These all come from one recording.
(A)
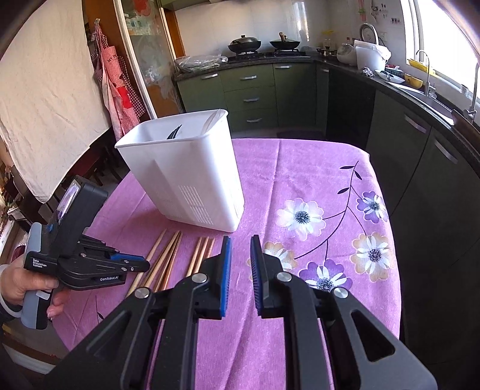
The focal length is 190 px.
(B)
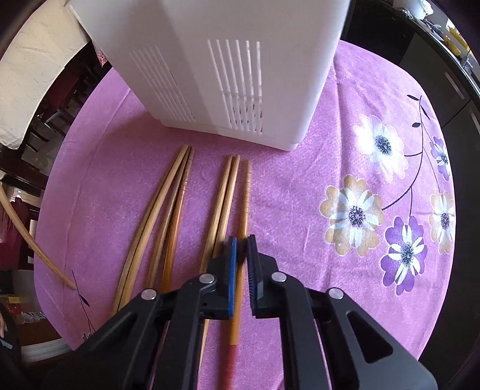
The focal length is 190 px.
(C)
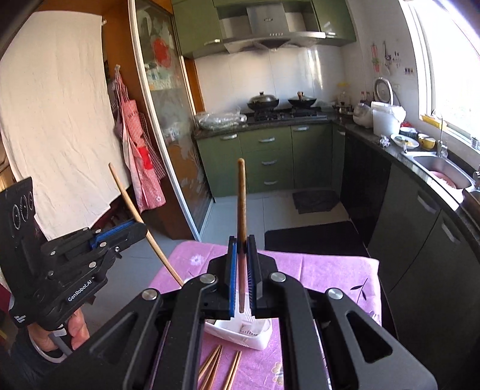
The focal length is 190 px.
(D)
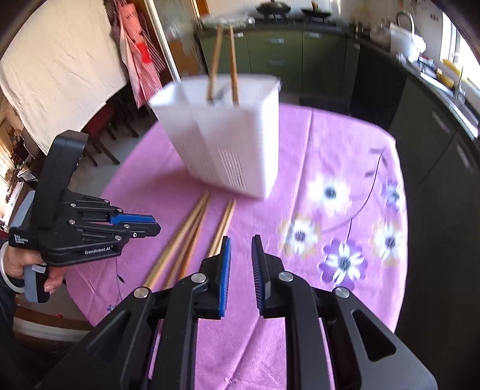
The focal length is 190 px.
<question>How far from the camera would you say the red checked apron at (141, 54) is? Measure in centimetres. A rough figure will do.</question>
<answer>76 centimeters</answer>
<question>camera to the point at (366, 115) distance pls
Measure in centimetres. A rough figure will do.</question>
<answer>100 centimeters</answer>
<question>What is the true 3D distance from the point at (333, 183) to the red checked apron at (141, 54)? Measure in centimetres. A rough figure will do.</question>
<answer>125 centimeters</answer>
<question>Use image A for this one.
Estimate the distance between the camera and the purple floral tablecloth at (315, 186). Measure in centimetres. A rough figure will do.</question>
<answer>30 centimeters</answer>
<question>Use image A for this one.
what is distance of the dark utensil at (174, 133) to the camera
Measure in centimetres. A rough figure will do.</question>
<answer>21 centimeters</answer>
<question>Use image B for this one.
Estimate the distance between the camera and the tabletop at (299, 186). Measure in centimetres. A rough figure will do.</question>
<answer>14 centimeters</answer>
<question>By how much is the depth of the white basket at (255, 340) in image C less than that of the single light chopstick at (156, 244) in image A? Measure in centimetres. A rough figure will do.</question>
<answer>8 centimeters</answer>
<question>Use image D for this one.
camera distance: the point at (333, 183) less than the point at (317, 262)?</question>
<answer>no</answer>
